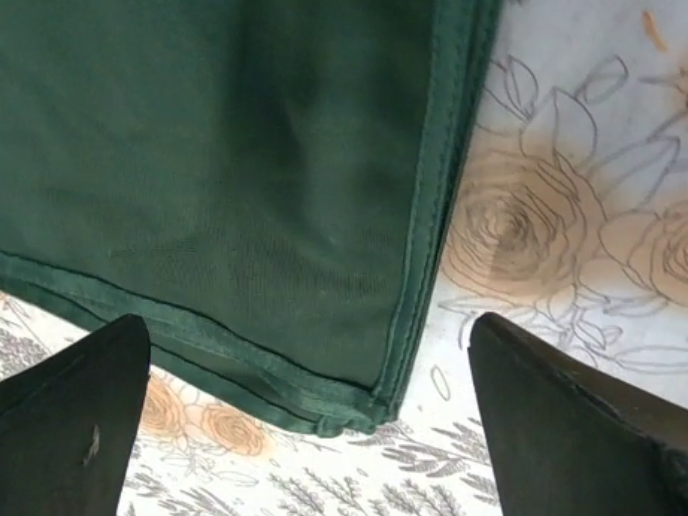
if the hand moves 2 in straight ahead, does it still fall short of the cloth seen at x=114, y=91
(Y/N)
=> Y
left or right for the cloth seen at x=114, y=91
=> left
